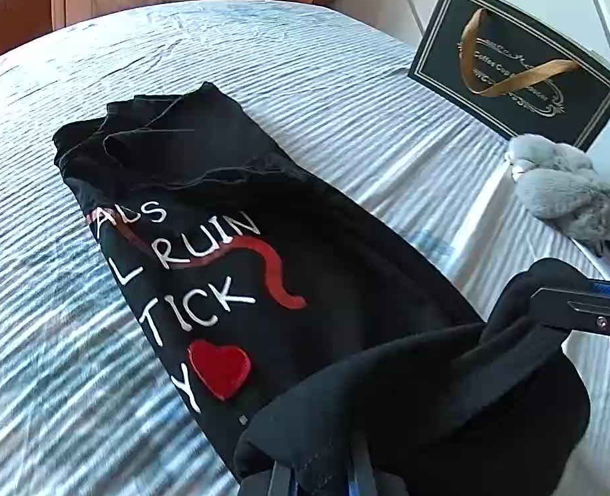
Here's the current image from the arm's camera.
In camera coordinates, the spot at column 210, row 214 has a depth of 11.7 inches.
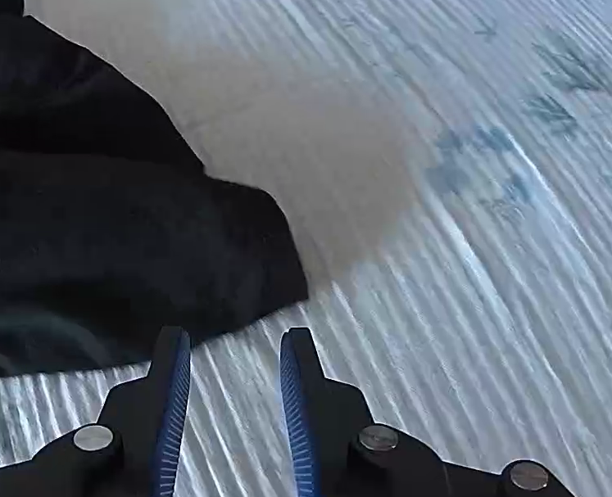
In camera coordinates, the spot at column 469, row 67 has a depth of 10.6 inches.
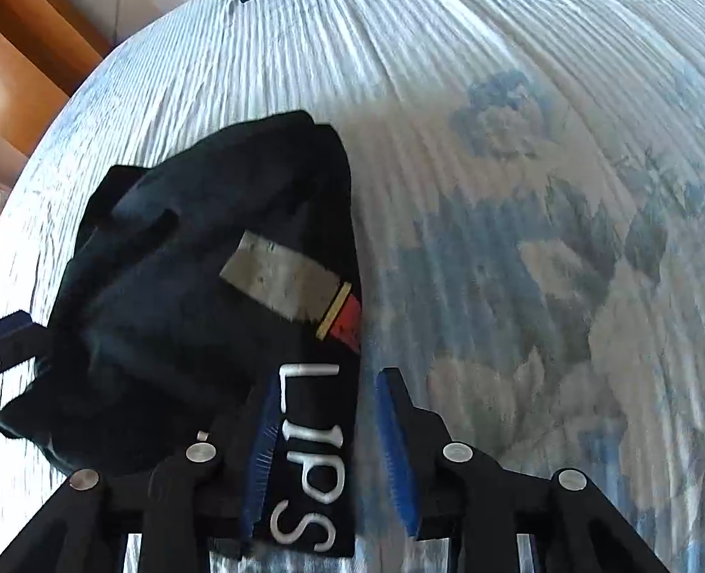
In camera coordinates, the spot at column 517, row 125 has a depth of 7.1 inches.
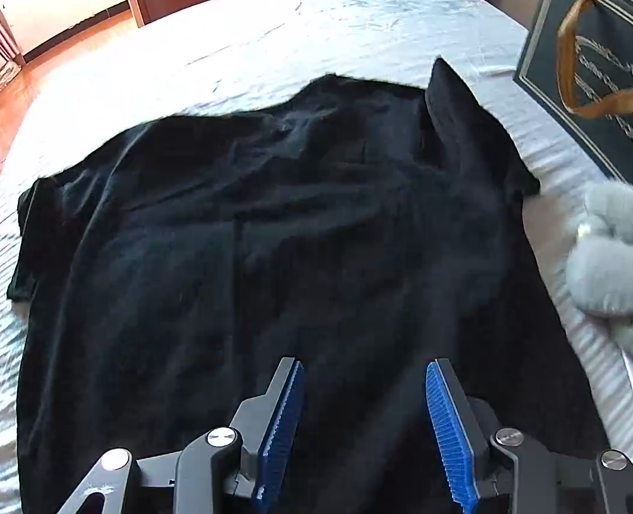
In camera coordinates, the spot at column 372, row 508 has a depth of 6.8 inches.
